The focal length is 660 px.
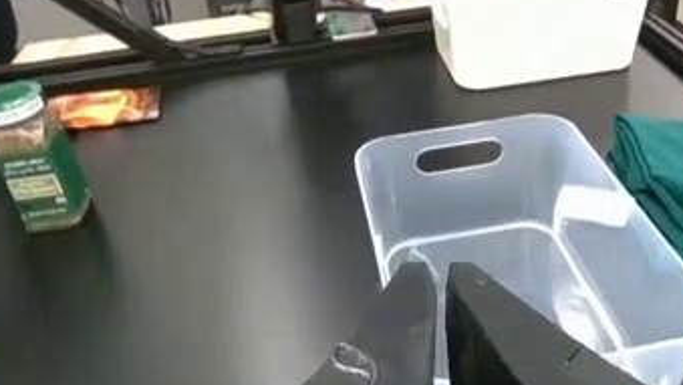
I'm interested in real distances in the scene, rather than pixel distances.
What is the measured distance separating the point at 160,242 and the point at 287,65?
0.323m

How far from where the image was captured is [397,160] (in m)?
0.433

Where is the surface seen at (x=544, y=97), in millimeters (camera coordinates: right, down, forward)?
(202, -94, 627)

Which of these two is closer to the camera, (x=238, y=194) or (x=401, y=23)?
(x=238, y=194)

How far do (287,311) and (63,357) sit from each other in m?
0.149

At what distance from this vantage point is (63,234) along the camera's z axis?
54.5 cm

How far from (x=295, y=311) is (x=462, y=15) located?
0.333 m

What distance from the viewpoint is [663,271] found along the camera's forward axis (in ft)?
1.025

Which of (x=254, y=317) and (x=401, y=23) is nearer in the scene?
(x=254, y=317)

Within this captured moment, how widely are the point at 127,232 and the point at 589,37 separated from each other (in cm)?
46.7

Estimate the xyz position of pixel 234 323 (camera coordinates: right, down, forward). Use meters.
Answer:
(-0.071, 0.088, 0.441)

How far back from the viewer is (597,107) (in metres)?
0.599

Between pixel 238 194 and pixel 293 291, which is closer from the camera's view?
pixel 293 291

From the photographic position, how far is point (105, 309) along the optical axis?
46.7 centimetres

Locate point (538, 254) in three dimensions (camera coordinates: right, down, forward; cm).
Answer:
(13.9, 4.4, 44.6)

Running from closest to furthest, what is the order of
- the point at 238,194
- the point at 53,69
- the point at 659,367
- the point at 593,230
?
the point at 659,367 → the point at 593,230 → the point at 238,194 → the point at 53,69

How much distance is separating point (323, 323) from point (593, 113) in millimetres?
337

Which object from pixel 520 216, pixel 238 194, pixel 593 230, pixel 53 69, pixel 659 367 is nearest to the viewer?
pixel 659 367

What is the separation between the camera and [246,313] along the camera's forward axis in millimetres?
446

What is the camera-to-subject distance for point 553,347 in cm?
7.2

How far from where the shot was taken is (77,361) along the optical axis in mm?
432

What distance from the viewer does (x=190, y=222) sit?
537 mm

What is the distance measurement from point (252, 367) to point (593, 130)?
364mm
